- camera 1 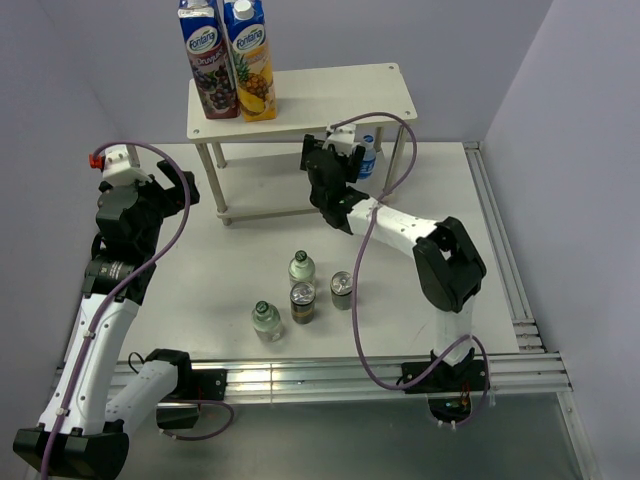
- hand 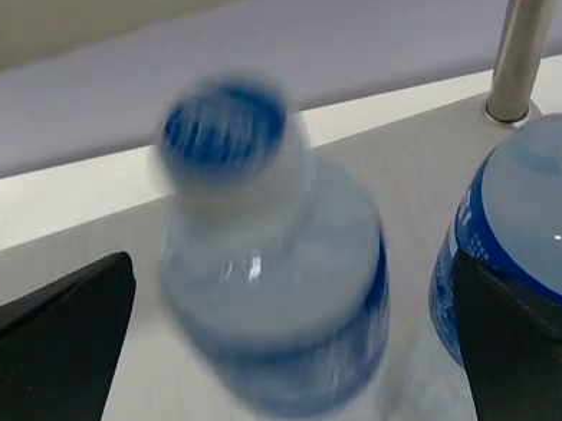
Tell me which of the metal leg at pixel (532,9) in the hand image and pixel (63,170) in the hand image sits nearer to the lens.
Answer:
The metal leg at pixel (532,9) in the hand image
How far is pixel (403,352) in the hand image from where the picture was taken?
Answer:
0.281 m
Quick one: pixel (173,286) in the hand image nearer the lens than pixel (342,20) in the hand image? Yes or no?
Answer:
Yes
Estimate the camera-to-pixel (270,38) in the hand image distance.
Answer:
0.400 m
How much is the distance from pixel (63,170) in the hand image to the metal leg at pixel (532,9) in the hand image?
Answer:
0.365 m
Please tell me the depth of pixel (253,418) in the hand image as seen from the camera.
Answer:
0.277 m
